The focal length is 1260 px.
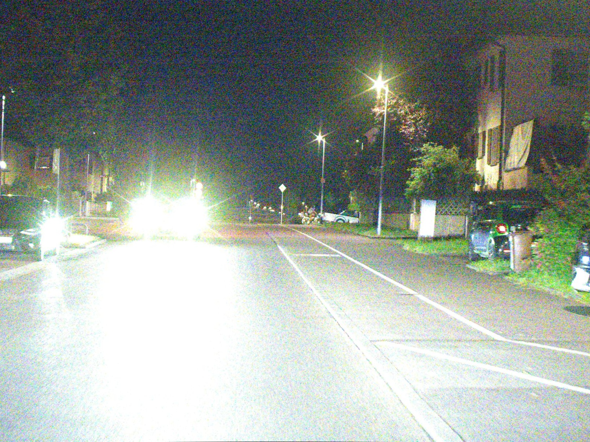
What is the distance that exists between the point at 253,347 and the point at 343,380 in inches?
91.3

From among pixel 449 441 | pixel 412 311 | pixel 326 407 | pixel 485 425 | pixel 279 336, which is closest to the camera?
pixel 449 441

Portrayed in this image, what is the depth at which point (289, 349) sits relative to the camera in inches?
506

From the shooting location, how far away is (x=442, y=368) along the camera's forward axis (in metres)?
11.2

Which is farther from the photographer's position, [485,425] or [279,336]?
[279,336]

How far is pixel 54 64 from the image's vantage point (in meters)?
37.7

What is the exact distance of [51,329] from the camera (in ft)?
46.2

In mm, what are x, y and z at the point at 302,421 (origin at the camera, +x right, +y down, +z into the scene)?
(53, 1384, 8759)

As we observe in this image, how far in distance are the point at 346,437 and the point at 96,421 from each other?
172cm

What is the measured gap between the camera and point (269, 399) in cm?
960

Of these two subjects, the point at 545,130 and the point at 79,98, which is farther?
the point at 545,130

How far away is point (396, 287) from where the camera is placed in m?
21.8

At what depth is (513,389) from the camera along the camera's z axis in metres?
10.1

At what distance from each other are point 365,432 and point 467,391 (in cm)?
185

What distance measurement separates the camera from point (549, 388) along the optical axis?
10094mm

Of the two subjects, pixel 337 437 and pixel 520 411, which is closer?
pixel 337 437

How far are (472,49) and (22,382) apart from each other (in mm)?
54619

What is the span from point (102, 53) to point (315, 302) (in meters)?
21.1

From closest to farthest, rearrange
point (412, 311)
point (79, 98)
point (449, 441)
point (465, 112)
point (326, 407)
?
point (449, 441), point (326, 407), point (412, 311), point (79, 98), point (465, 112)

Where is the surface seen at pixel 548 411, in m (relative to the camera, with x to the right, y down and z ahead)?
(1.78, 1.34, 8.94)

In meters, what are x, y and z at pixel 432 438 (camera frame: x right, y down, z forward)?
(0.89, 1.40, 8.20)

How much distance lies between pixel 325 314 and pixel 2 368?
676 cm

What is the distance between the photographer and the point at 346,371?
11.2 m
